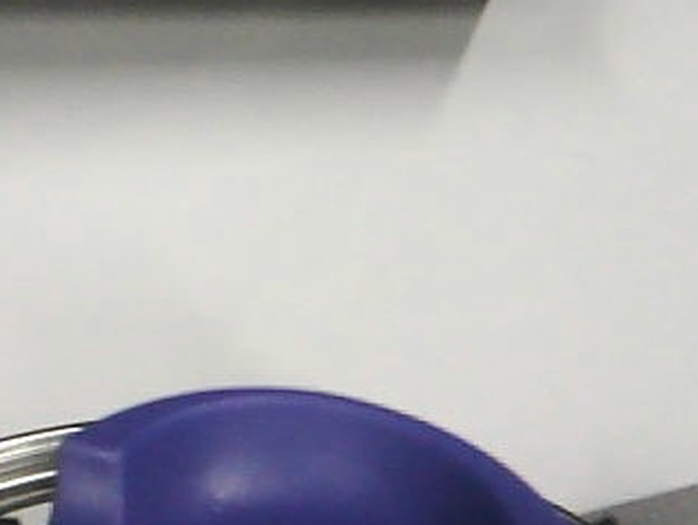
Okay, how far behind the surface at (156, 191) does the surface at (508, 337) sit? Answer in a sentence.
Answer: From the camera, the surface at (508, 337) is more distant than the surface at (156, 191) by 11.9 cm.
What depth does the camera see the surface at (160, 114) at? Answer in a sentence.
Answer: From the lens, the surface at (160, 114) is about 40.6 cm away.
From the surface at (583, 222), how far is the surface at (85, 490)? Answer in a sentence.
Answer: A string stretched from the surface at (583, 222) to the surface at (85, 490) would measure 44.4 cm.
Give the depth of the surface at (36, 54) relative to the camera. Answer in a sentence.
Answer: Along the camera's viewing axis, the surface at (36, 54) is 37.6 cm out.
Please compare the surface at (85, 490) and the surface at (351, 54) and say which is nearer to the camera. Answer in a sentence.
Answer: From the camera's viewpoint, the closer of the surface at (85, 490) and the surface at (351, 54) is the surface at (85, 490).
